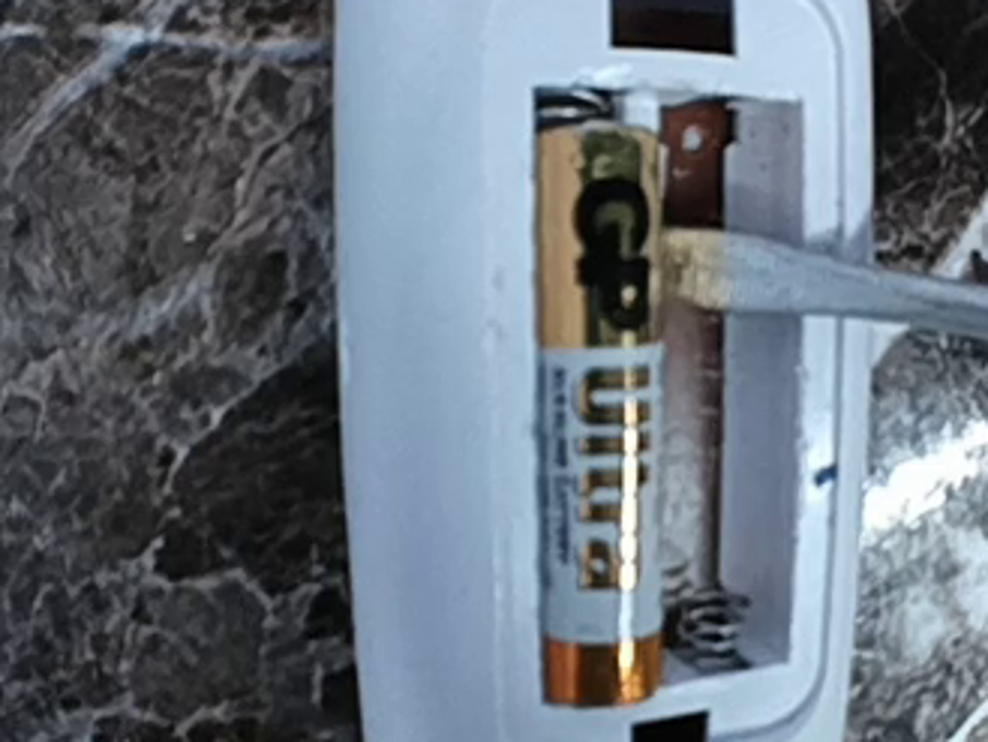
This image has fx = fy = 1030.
If the image is revealed gradually from the bottom up, which of the battery located at <602, 452> or the opened remote located at <587, 1> appears first? the battery
Picture a shutter sliding up over the image from the bottom. Which gets covered first: the battery located at <602, 452> or the opened remote located at <587, 1>? the battery
